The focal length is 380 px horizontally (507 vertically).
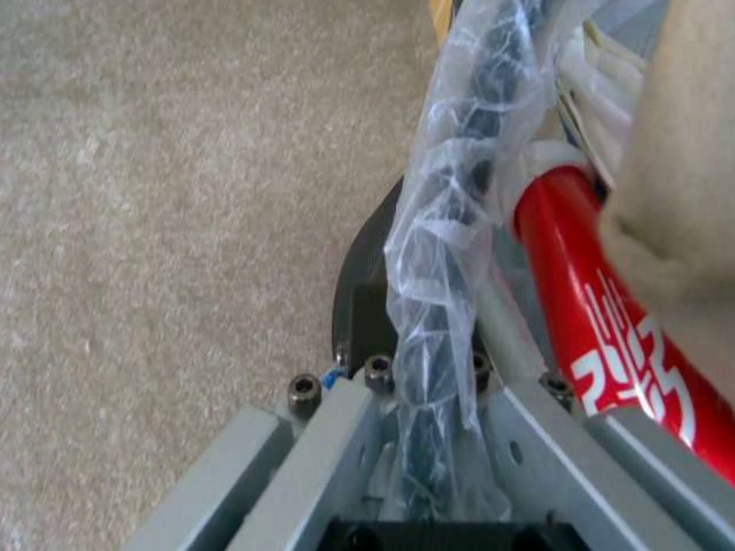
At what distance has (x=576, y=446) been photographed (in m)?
0.075

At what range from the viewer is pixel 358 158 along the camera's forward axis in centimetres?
45.6

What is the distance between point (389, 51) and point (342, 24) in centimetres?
6.6

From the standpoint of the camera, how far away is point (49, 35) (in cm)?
40.1

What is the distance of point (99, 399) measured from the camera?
34.7 centimetres

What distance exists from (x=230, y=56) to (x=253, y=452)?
1.477 feet

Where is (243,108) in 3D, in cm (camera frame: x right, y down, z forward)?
(-14.3, -14.4, 43.4)

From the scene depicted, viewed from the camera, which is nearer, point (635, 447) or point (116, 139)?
point (635, 447)

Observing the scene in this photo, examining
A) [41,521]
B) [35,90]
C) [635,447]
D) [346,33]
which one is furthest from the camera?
[346,33]

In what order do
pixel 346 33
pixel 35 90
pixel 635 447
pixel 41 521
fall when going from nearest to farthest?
1. pixel 635 447
2. pixel 41 521
3. pixel 35 90
4. pixel 346 33

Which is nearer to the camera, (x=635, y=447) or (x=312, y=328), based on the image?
(x=635, y=447)

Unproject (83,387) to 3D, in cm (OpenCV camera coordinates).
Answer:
(-26.4, 7.8, 34.6)

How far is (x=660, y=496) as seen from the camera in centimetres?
7.1

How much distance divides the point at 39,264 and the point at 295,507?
423 mm

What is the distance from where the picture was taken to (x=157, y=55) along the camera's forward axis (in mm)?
424

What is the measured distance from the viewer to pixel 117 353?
35.8cm

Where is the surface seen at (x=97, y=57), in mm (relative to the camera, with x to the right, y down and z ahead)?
(-295, -178, 408)

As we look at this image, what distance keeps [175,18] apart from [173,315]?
0.265 m

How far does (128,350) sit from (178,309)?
0.053 m

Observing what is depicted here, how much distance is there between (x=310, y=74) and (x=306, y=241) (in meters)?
0.162

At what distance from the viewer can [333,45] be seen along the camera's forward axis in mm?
479

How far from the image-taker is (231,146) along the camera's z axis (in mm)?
422

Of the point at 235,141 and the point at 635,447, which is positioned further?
the point at 235,141
